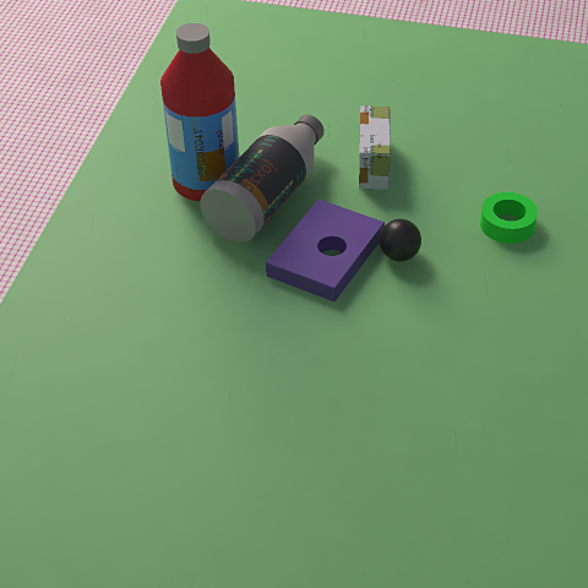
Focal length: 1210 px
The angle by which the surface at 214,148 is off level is 90 deg.
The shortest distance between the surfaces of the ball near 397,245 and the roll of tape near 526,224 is 2.7 inches.
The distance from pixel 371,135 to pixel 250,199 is 6.2 inches.
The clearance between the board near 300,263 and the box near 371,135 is 2.0 inches.
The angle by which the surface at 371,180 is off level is 90 deg.
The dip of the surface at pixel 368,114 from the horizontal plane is 1 deg.
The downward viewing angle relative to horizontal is 45 deg.
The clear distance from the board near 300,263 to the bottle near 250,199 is 1.0 inches.
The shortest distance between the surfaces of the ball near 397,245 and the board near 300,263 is 0.2 inches.
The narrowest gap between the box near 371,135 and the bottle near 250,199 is 1.4 inches.
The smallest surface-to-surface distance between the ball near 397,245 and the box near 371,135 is 3.0 inches.
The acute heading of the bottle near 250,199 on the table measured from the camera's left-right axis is 60 deg.
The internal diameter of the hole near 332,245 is 1.1 inches.
